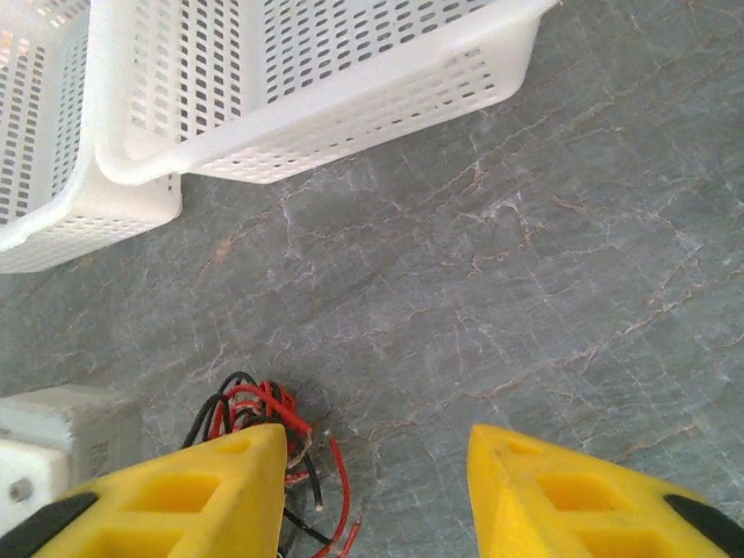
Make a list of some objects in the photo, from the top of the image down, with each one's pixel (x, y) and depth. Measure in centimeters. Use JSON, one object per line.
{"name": "white plastic basket", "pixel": [259, 91], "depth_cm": 34.8}
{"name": "white plastic basket", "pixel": [57, 207], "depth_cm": 26.0}
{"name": "red and black wire", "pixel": [240, 402], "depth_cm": 28.5}
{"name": "white plastic box", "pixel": [54, 441], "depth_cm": 12.8}

